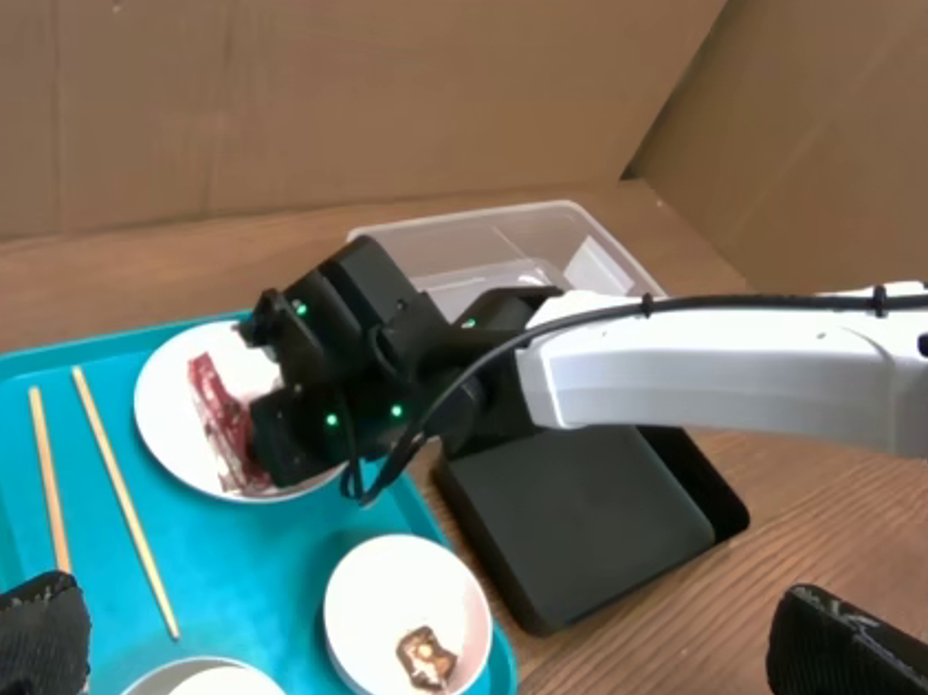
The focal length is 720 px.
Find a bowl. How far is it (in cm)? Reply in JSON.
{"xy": [401, 588], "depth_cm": 52.8}
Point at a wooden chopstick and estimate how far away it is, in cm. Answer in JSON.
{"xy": [80, 379], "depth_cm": 57.9}
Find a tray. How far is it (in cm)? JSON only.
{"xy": [245, 555], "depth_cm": 53.0}
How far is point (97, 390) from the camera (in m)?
0.580
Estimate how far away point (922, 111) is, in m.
0.824
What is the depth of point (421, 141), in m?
0.840
